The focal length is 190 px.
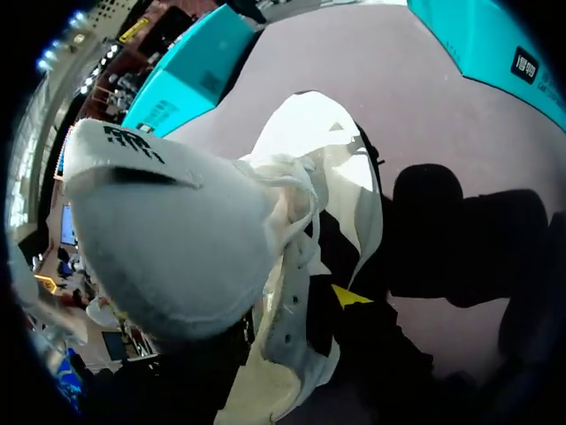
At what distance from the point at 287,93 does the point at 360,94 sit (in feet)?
0.33

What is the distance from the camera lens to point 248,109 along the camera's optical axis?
0.24 metres

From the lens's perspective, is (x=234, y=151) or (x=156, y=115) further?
(x=156, y=115)

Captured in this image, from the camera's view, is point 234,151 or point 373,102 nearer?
point 373,102

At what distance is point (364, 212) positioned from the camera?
0.11m

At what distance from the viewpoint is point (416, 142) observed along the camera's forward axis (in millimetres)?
140

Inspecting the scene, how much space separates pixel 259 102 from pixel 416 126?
0.21 m

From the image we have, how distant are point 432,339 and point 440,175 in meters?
0.15

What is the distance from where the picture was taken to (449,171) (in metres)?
0.12

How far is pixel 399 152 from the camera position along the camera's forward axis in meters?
0.15

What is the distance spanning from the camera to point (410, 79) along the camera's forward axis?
14.4cm

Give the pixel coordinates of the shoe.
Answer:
(293, 336)

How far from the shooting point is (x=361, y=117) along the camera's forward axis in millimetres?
167

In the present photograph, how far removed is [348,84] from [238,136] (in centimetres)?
16.6

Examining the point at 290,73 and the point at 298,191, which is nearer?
the point at 298,191

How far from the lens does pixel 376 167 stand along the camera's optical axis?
0.513 ft

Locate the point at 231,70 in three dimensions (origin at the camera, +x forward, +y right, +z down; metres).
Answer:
(0.290, -0.138, -0.317)

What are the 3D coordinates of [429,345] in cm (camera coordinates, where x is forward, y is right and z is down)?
(10.7, 12.3, 11.8)
